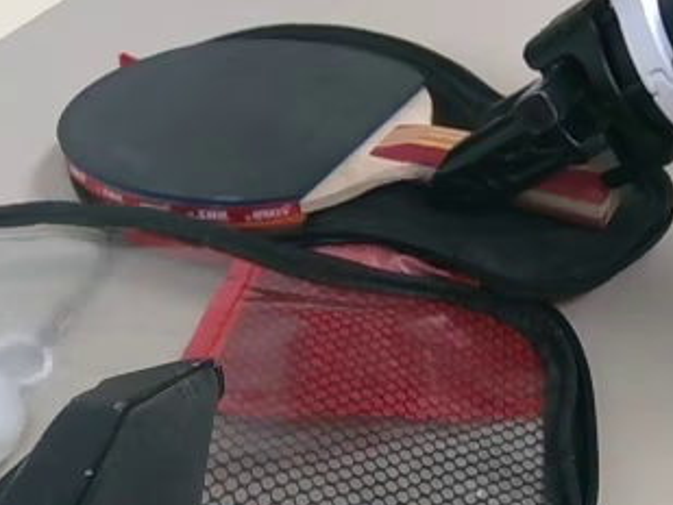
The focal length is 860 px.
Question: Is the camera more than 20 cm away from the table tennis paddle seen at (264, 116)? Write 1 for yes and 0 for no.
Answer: 1

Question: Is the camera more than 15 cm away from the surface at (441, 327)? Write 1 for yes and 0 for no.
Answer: 1

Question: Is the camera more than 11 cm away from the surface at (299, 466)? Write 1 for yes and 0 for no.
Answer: 1

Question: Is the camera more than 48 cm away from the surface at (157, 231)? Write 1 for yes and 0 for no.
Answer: 0

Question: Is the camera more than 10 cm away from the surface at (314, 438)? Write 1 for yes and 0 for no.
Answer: 1

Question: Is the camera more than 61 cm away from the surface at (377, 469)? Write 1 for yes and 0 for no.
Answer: 0

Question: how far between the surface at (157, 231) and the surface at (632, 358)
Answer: Close to 18.7 cm.

